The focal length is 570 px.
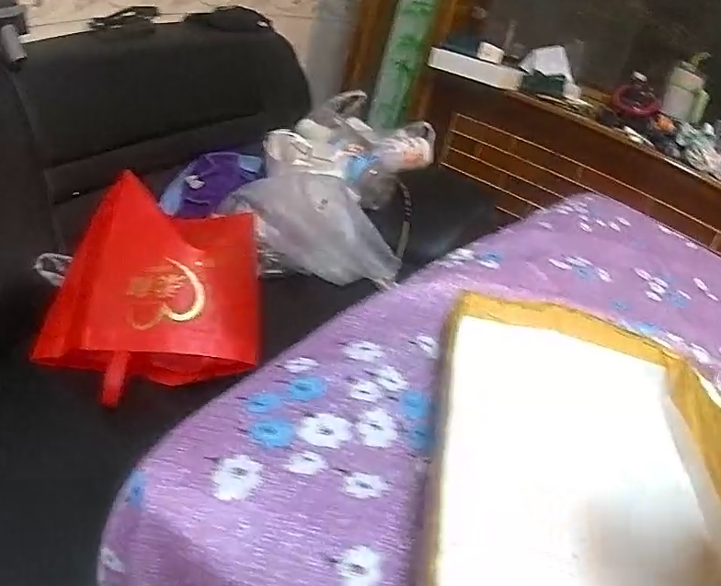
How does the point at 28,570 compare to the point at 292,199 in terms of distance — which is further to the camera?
the point at 292,199

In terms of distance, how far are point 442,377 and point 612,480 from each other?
0.123 m

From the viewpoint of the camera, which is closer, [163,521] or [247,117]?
[163,521]

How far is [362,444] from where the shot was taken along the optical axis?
0.962 ft

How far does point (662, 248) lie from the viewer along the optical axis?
0.772 metres

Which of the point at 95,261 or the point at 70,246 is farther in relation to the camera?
the point at 70,246

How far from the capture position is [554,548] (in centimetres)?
24.6

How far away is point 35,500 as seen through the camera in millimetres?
599

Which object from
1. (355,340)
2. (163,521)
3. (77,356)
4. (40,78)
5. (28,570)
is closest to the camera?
(163,521)

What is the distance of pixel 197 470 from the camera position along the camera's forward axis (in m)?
0.259

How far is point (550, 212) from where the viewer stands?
29.45 inches

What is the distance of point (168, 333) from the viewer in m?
0.742

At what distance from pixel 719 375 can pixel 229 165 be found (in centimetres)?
108.8

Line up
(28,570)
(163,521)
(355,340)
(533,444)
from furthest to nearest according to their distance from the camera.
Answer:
(28,570) → (355,340) → (533,444) → (163,521)

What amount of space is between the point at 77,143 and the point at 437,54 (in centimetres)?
98.0

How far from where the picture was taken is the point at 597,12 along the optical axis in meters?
1.432

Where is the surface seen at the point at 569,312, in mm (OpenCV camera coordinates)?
(155, 10, 403)

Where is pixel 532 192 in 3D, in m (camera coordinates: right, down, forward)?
(0.459, -0.290, 1.495)

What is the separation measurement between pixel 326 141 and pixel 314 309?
1.595 ft

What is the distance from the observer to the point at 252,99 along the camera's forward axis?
4.429ft

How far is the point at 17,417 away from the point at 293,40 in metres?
1.464

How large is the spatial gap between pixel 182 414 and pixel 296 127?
86.8cm

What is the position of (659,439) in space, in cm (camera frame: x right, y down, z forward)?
(21.4, 9.7, 35.4)
